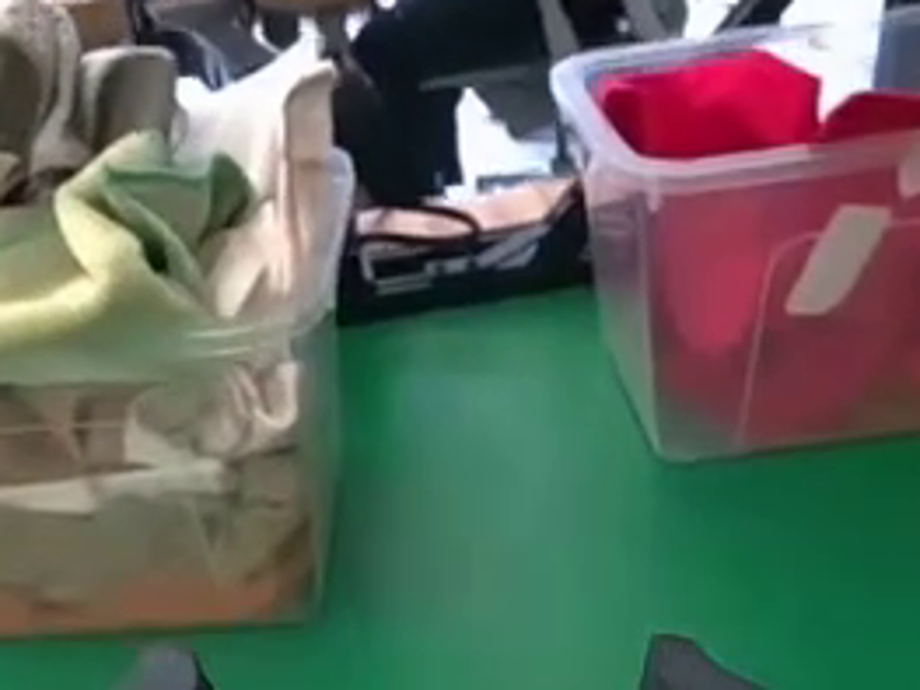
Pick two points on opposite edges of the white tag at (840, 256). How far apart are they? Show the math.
Actual span: about 5.8 cm
Edge pixels: (810, 313), (866, 208)
Span in pixels = sqrt((866 - 810)^2 + (313 - 208)^2) = 119 px
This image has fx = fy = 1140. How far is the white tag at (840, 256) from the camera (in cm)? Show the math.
Distance from the camera = focal length * actual span / span in pixels = 1140 * 5.8 / 119 = 55.6 cm
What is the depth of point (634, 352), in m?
0.675
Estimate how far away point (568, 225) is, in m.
0.884
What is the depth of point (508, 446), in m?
0.708
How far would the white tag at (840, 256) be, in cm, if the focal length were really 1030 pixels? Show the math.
Distance from the camera = focal length * actual span / span in pixels = 1030 * 5.8 / 119 = 50.2 cm
